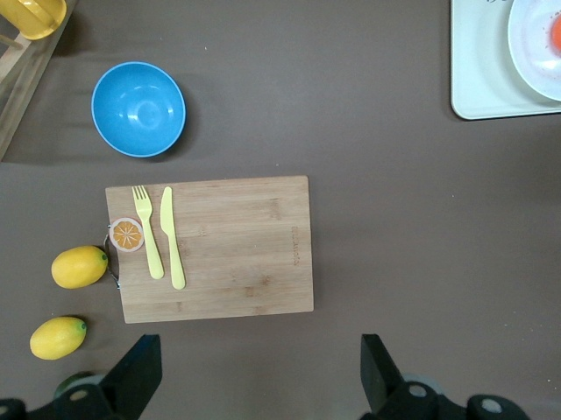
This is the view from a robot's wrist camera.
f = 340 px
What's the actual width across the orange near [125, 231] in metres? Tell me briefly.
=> About 0.057 m, judging by the image.
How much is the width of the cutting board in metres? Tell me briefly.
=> Best guess: 0.325 m.
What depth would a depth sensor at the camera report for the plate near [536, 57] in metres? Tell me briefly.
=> The camera is 0.550 m from the plate near [536, 57].
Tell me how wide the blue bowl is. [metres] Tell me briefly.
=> Probably around 0.136 m.
